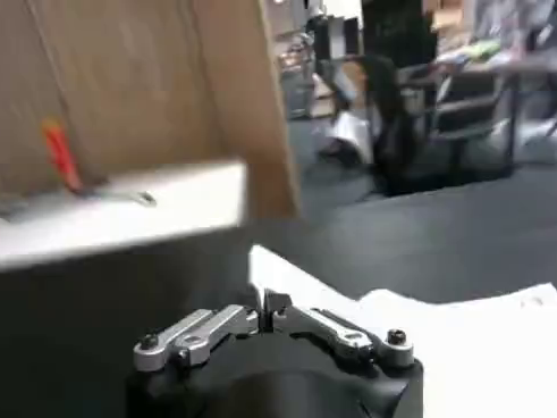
Operator: distance point [529, 310] and point [14, 150]
(in m)
Robot: 1.63 meters
Operator: I need to know which is nearer the camera, point [14, 150] or point [529, 310].
Robot: point [529, 310]
Operator: Compute the depth of point [129, 127] in camera coordinates. (in m)
Robot: 1.31 meters
Operator: From this vantage point, how far off is point [161, 133]? (in m)
Robot: 1.32 meters
Operator: Nearer to camera: point [82, 40], or point [371, 46]?
Robot: point [82, 40]
Operator: In this picture, how far from the camera is point [431, 183]? (in m)
Robot: 1.65 meters
Operator: How much distance lies between point [129, 127] and point [371, 46], point to point? (in m)
Robot: 1.66 meters
Operator: I'm wondering how far point [161, 133] is from point [431, 183]. (in m)
Robot: 1.13 meters
